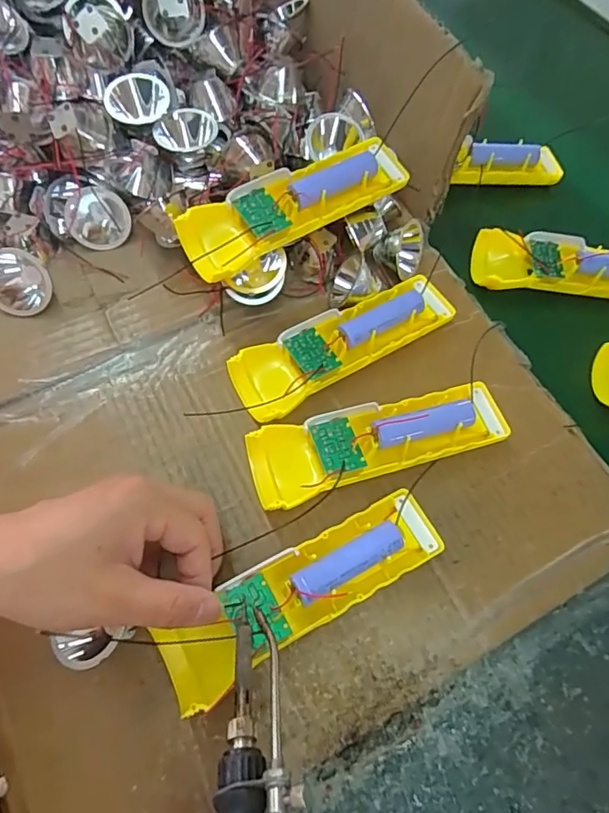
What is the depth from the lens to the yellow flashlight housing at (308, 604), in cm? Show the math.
Edges: (168, 677), (425, 515)
Actual span parallel to the image plane ~ 16.3 cm
Apparent span = sqrt((425 - 168)**2 + (677 - 515)**2) = 304 px
Focal length ~ 510 px
Distance = focal length * actual span / apparent span = 510 * 16.3 / 304 = 27.3 cm
